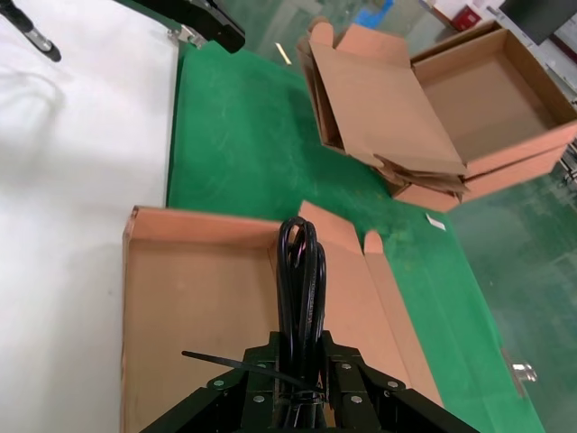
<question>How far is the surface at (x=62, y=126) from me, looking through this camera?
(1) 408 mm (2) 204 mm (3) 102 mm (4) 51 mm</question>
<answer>(1)</answer>
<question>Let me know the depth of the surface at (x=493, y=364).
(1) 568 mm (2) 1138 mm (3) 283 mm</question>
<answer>(1)</answer>
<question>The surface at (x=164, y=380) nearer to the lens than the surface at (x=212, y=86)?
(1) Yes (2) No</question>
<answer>(1)</answer>
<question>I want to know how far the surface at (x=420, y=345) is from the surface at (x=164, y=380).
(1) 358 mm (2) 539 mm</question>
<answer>(1)</answer>
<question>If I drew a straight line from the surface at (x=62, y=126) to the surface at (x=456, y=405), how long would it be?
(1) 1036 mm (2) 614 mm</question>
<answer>(2)</answer>
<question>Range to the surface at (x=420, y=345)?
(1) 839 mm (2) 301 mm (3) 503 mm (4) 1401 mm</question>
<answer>(3)</answer>
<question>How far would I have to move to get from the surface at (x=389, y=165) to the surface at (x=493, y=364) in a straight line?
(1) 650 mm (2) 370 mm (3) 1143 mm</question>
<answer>(2)</answer>
